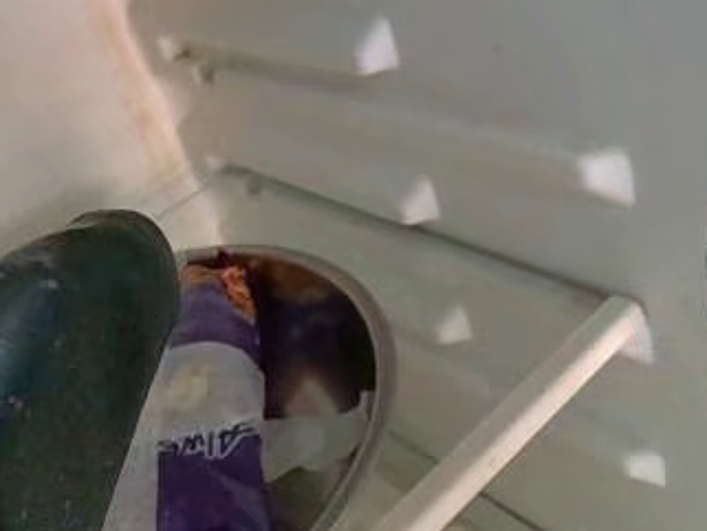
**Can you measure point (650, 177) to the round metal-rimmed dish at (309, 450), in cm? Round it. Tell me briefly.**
From point (650, 177) to the round metal-rimmed dish at (309, 450) it is 12 centimetres.

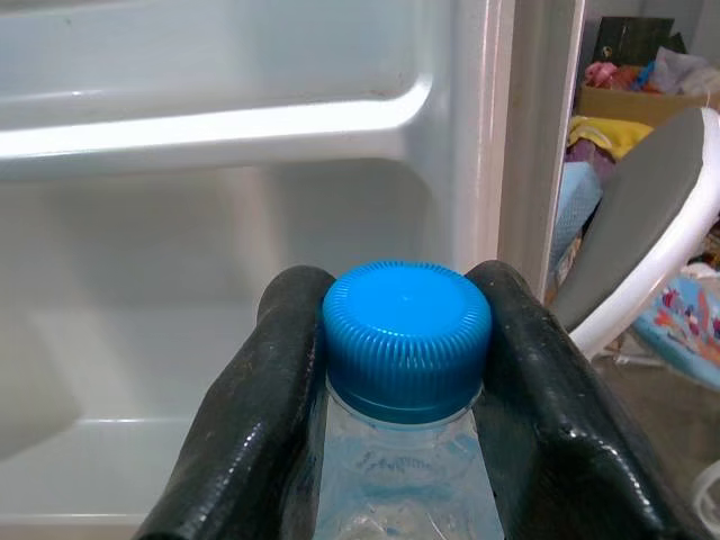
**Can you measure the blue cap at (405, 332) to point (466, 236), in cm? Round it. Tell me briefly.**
From the blue cap at (405, 332) to point (466, 236) it is 8 centimetres.

